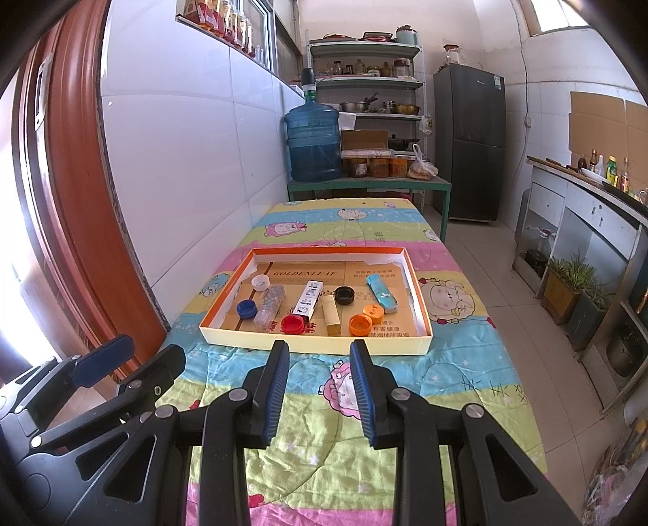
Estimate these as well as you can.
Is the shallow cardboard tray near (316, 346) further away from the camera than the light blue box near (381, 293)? No.
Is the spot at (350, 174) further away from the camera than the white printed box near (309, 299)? Yes.
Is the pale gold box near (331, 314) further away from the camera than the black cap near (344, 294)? No.
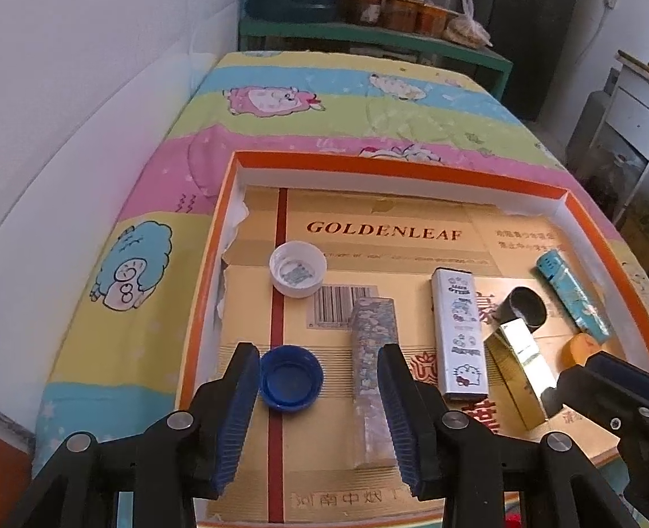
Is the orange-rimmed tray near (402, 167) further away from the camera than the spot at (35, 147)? Yes.
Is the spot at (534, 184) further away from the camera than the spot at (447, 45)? No.
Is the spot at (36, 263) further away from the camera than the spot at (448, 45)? No.
